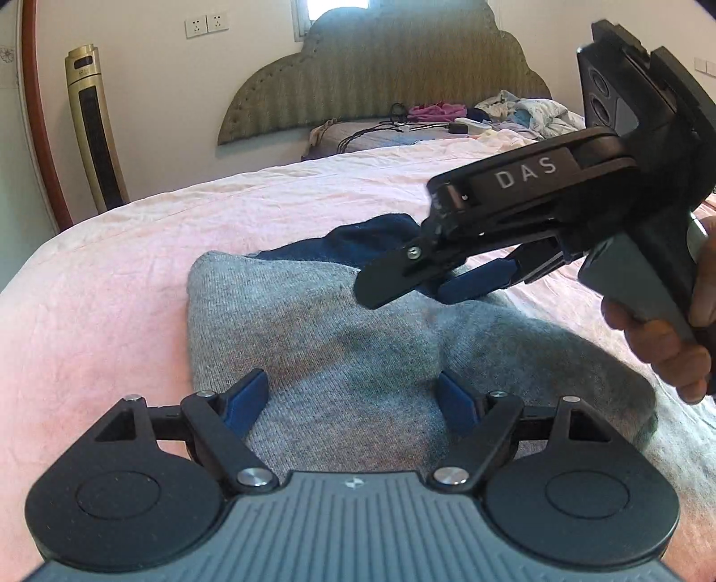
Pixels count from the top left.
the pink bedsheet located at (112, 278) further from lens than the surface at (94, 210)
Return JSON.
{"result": false}
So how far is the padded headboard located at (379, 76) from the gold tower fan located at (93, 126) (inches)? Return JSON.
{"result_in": 45.4}
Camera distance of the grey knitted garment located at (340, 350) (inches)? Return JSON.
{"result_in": 6.0}
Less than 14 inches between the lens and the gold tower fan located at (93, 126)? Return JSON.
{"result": false}
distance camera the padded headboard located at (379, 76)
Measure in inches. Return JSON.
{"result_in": 48.4}
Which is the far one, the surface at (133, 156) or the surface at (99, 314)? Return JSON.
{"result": "surface at (133, 156)"}
